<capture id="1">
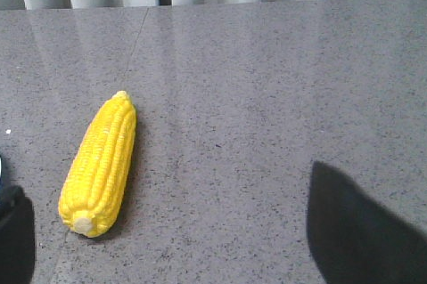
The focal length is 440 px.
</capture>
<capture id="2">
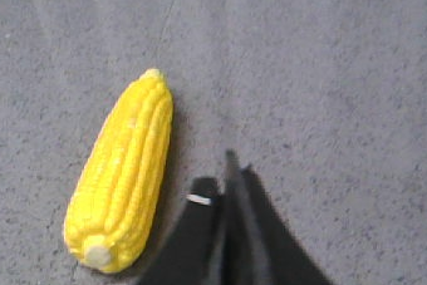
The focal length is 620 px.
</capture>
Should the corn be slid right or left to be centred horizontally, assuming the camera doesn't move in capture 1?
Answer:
right
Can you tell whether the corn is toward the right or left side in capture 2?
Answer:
left
